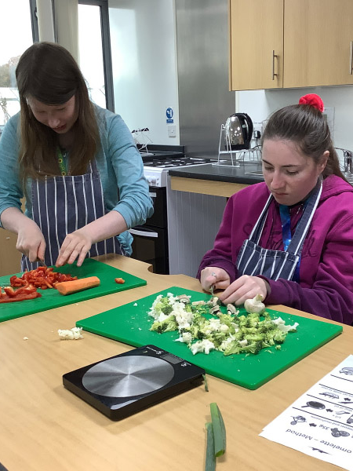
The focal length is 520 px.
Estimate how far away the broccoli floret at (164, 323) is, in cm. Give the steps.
Edges: (150, 329), (177, 324)
Physical size ≈ 6.1 cm
Size in the image = √((177 - 150)² + (329 - 324)²) = 27 px
Distance = focal length · physical size / size in the image = 520 · 6.1 / 27 = 117.5 cm
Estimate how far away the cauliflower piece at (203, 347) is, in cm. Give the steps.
Edges: (189, 347), (215, 346)
Physical size ≈ 5.1 cm
Size in the image = √((215 - 189)² + (347 - 346)²) = 26 px
Distance = focal length · physical size / size in the image = 520 · 5.1 / 26 = 102.0 cm
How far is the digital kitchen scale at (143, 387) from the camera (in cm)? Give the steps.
Edges: (63, 383), (204, 373)
Physical size ≈ 24.5 cm
Size in the image = √((204 - 63)² + (383 - 373)²) = 141 px
Distance = focal length · physical size / size in the image = 520 · 24.5 / 141 = 90.4 cm
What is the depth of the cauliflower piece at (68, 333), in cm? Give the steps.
Edges: (57, 334), (82, 333)
Physical size ≈ 5.3 cm
Size in the image = √((82 - 57)² + (334 - 333)²) = 25 px
Distance = focal length · physical size / size in the image = 520 · 5.3 / 25 = 110.2 cm
